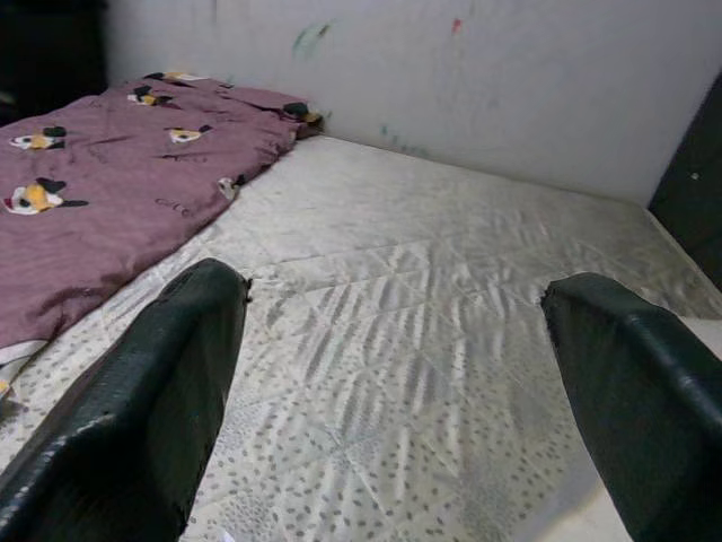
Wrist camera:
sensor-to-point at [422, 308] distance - 77.4cm.
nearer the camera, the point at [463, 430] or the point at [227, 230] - The point at [463, 430].
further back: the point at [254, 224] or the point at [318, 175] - The point at [318, 175].
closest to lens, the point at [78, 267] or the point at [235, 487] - The point at [235, 487].
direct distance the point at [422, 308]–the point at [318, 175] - 55.1cm.
